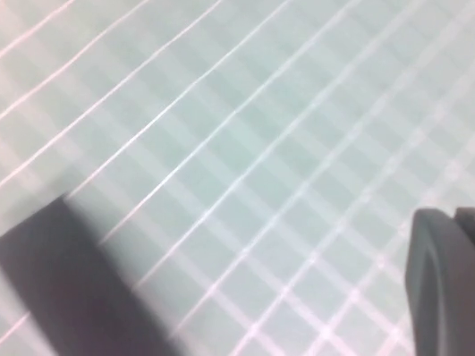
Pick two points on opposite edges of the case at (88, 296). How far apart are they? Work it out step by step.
True span ≈ 7.1 cm
Endpoints: (41, 330), (120, 274)
Span in the image = √((120 − 41)² + (330 − 274)²) = 97 px
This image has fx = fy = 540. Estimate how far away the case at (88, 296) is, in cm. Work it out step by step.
Depth = focal length × true span ÷ span in the image = 540 × 7.1 ÷ 97 = 39.5 cm
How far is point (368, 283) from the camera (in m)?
0.471
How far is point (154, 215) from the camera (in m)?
0.465
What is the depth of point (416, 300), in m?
0.113
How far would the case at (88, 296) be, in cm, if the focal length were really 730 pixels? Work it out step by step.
Depth = focal length × true span ÷ span in the image = 730 × 7.1 ÷ 97 = 53.4 cm
